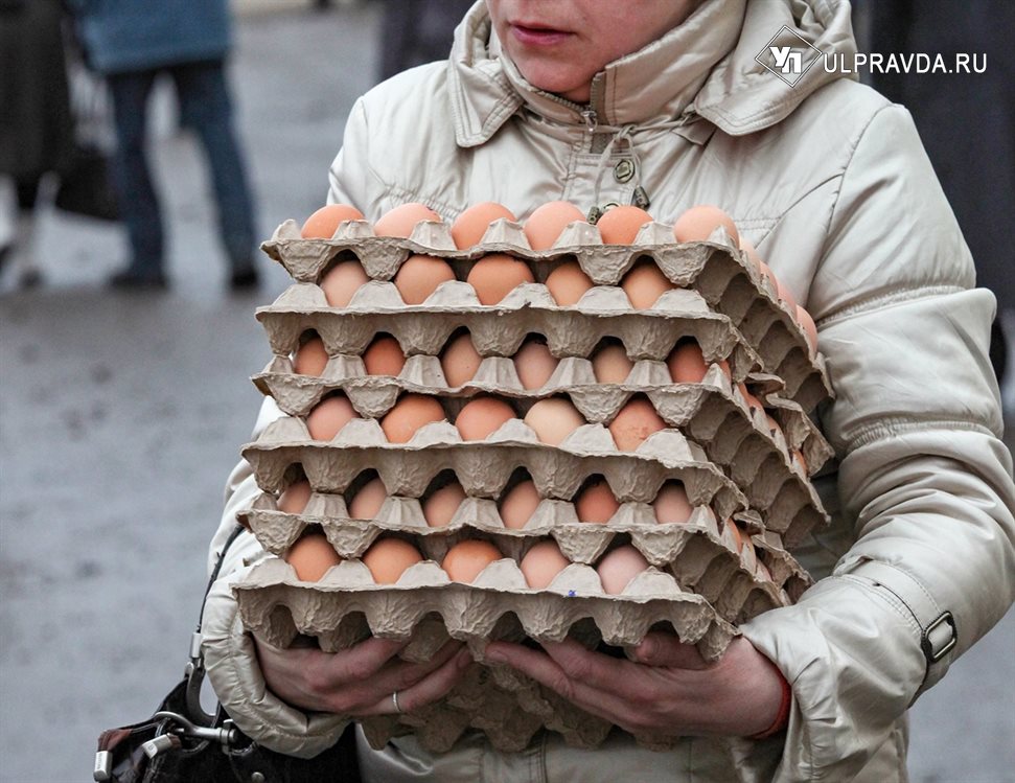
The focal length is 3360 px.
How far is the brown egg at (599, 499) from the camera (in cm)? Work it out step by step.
Endpoints: (599, 480), (599, 524)
Actual size ≈ 2.6 cm
Apparent size = 524 - 480 = 44 px
Distance = focal length * actual size / apparent size = 3360 * 2.6 / 44 = 198.5 cm
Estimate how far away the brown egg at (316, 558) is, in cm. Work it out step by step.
Endpoints: (294, 571), (332, 545)
Actual size ≈ 2.7 cm
Apparent size = sqrt((332 - 294)^2 + (571 - 545)^2) = 46 px
Distance = focal length * actual size / apparent size = 3360 * 2.7 / 46 = 197.2 cm
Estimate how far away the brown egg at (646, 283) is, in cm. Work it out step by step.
Endpoints: (629, 301), (661, 270)
Actual size ≈ 2.6 cm
Apparent size = sqrt((661 - 629)^2 + (301 - 270)^2) = 45 px
Distance = focal length * actual size / apparent size = 3360 * 2.6 / 45 = 194.1 cm
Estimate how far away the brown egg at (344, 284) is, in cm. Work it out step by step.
Endpoints: (360, 263), (327, 302)
Actual size ≈ 3.1 cm
Apparent size = sqrt((360 - 327)^2 + (302 - 263)^2) = 51 px
Distance = focal length * actual size / apparent size = 3360 * 3.1 / 51 = 204.2 cm
